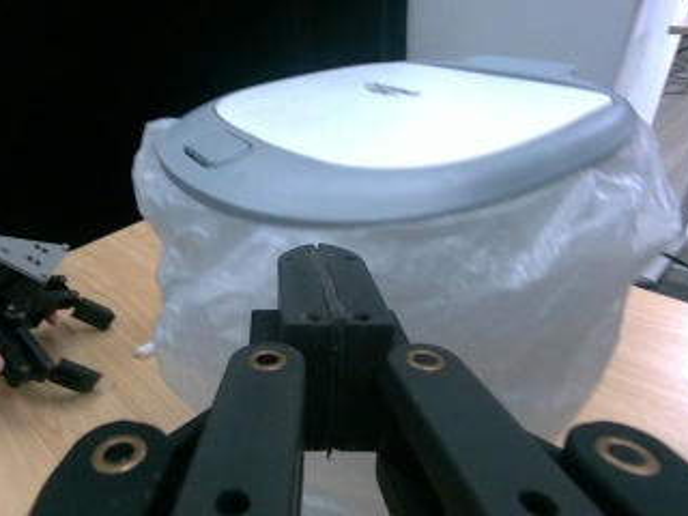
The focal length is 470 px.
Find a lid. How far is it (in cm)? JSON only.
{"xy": [383, 142], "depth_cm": 17.9}
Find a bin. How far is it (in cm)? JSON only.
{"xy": [471, 168], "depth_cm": 15.4}
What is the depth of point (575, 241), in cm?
15.5
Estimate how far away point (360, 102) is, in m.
0.228
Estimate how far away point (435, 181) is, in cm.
15.1
